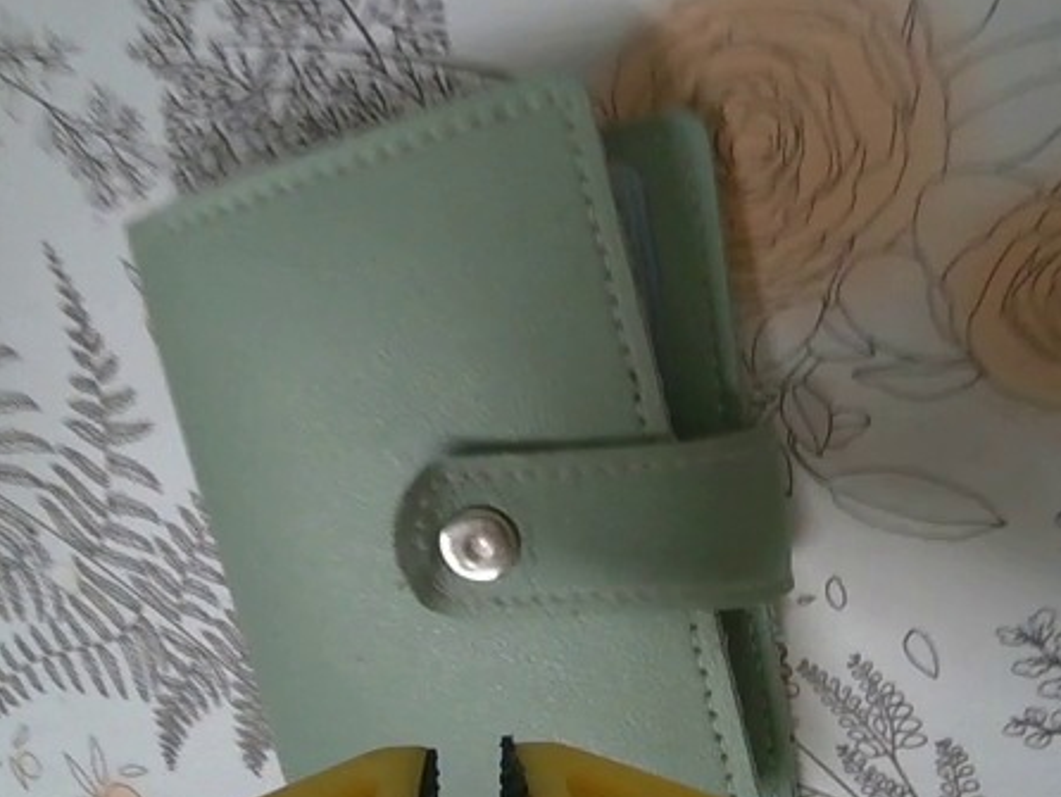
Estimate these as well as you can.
Q: Switching this landscape shot to portrait by rotating it 90 degrees to the right, is the strap located at 655,522 below or above the round metal snap located at 481,541?
a: below
b: above
A: a
Q: If a vertical crop line were drawn between the round metal snap located at 481,541 and the strap located at 655,522, which side, left or right, should you keep to retain the round metal snap located at 481,541?
a: left
b: right
A: a
Q: Would it be a mistake to say the strap located at 655,522 is bigger than the round metal snap located at 481,541?
a: yes
b: no
A: b
